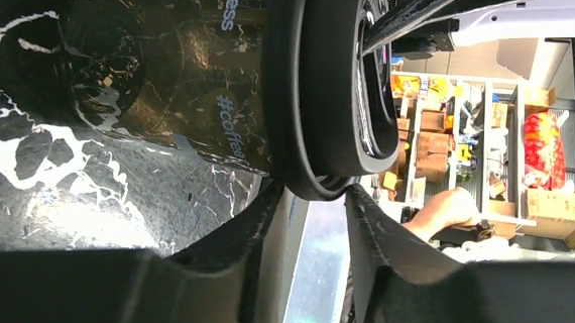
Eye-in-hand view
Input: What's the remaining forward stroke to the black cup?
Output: Around 6 mm
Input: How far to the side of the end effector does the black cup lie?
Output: Left by 35 mm
